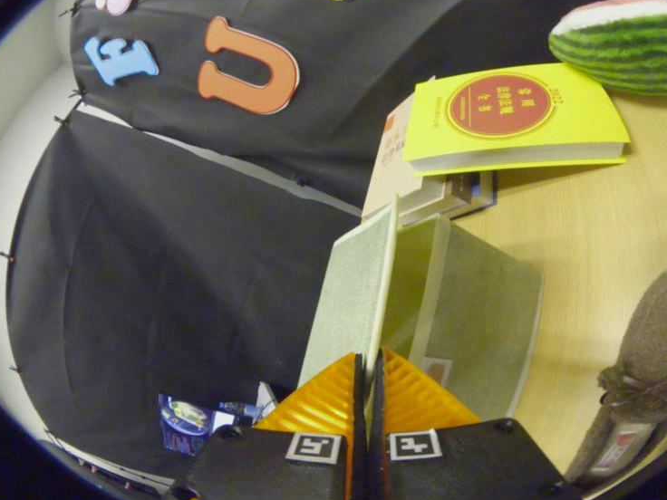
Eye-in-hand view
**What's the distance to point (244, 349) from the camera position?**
Around 1033 mm.

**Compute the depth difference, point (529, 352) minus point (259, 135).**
Around -623 mm.

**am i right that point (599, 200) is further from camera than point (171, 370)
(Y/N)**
N.

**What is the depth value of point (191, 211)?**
Around 1011 mm.

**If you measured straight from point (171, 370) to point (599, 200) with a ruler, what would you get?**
Around 1311 mm.

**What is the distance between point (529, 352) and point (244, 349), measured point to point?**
Around 1016 mm.

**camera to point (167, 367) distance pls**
Around 909 mm.

